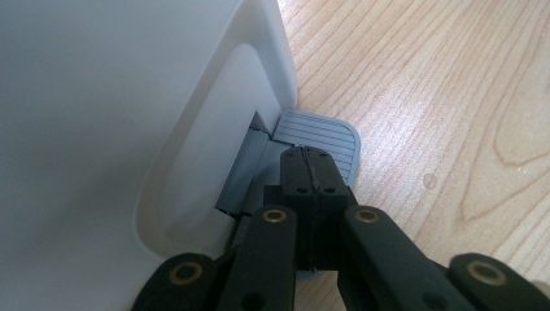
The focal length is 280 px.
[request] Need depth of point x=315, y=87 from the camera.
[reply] 144 mm
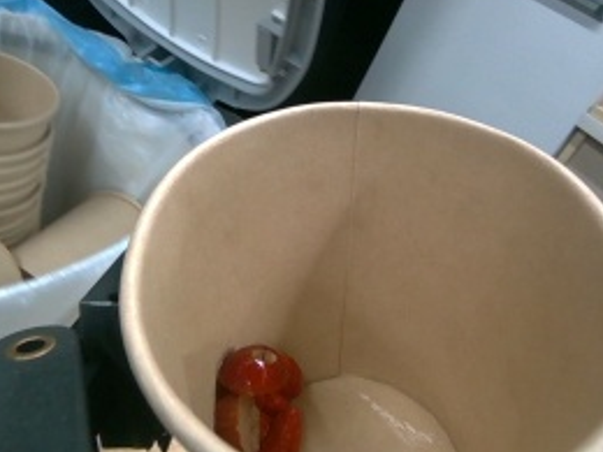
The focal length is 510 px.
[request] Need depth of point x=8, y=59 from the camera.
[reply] 279 mm
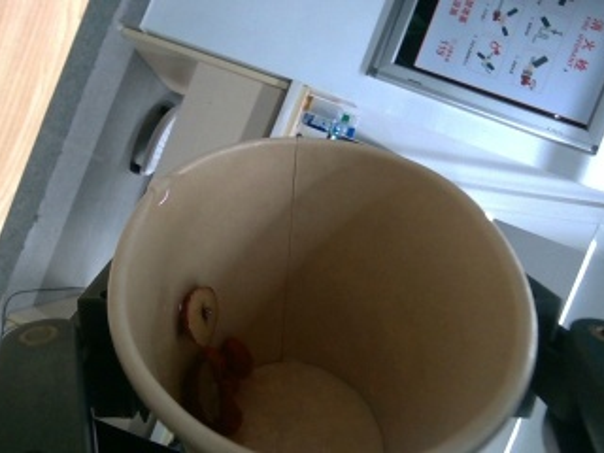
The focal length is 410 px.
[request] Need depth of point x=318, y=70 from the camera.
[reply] 1428 mm
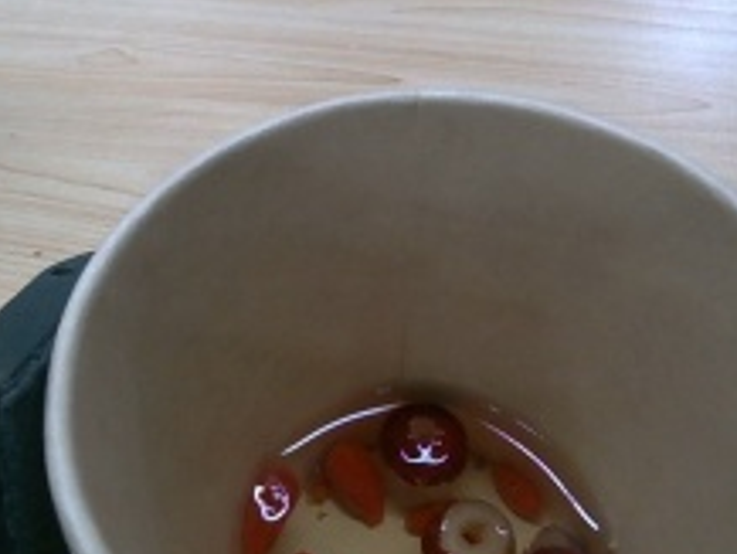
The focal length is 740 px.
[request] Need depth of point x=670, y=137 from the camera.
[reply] 223 mm
